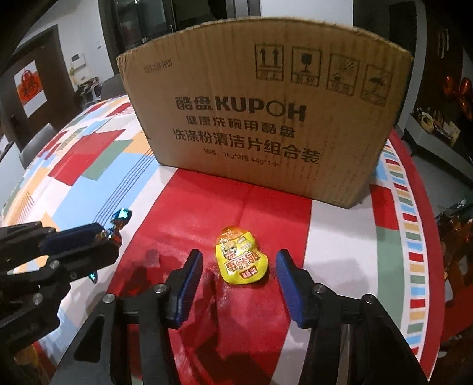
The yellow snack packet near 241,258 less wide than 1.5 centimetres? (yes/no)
No
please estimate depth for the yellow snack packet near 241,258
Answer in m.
About 0.122 metres
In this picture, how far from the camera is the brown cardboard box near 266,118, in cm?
About 11.7 centimetres
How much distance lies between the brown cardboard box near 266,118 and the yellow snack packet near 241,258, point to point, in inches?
About 3.9 inches
